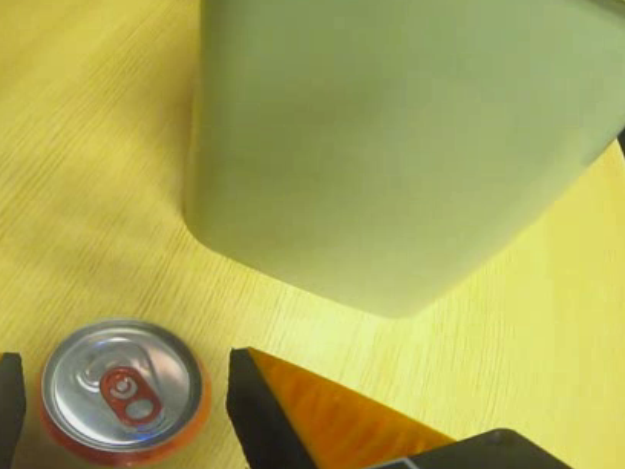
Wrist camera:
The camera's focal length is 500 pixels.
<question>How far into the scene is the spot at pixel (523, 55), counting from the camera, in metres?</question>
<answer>0.138 metres</answer>
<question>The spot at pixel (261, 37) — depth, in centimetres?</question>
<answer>16.2 centimetres</answer>
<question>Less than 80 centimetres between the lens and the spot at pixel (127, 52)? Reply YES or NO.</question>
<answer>YES</answer>
